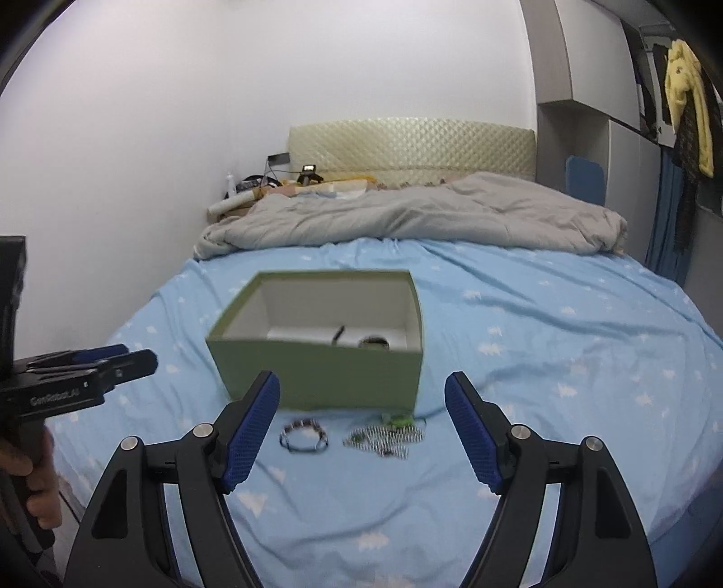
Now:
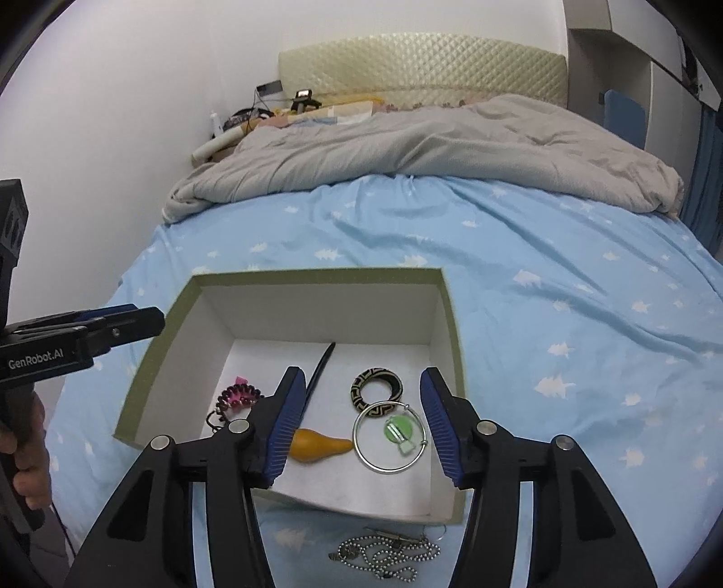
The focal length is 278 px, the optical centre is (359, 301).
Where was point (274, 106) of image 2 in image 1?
[282, 176]
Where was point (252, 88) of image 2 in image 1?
[263, 158]
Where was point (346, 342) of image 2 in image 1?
[351, 326]
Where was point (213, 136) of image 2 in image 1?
[226, 196]
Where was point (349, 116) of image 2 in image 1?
[346, 192]
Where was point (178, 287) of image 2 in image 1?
[218, 299]
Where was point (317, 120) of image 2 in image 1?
[320, 193]
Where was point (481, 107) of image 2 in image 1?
[455, 185]
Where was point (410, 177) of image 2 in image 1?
[394, 240]
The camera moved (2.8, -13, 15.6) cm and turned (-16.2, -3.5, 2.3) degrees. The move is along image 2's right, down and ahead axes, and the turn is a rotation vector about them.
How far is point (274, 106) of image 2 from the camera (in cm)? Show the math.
In image 1: (282, 176)
Lens distortion: too large to triangulate
Depth ~ 136.0 cm
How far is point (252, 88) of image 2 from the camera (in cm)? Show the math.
In image 1: (263, 158)
Lens distortion: too large to triangulate
Depth ~ 128.5 cm
